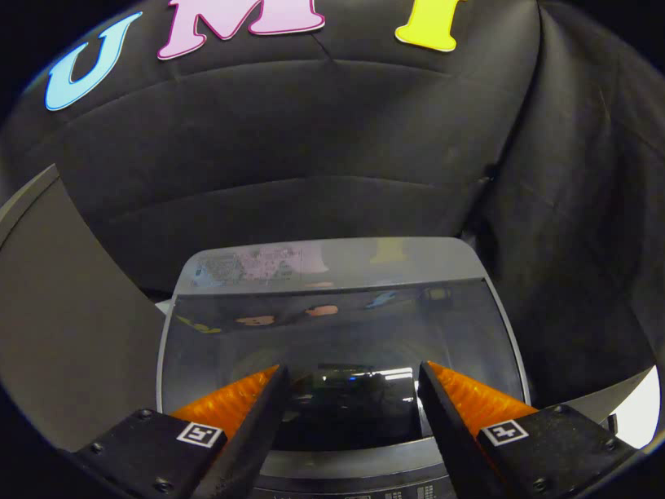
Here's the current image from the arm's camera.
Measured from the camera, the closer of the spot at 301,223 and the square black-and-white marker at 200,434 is the square black-and-white marker at 200,434.
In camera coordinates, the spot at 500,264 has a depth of 72.2 cm.
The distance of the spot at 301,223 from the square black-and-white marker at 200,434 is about 69.9 cm.
